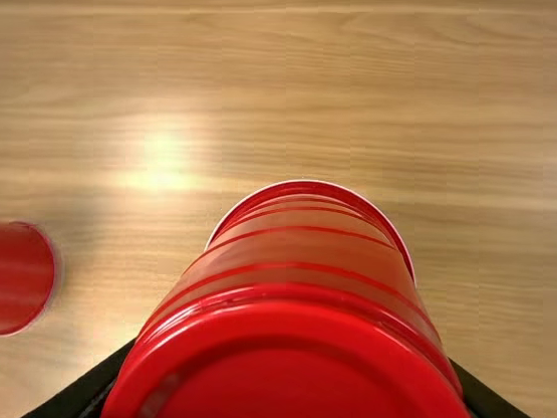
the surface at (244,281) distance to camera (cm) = 6.6
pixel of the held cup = (296,351)
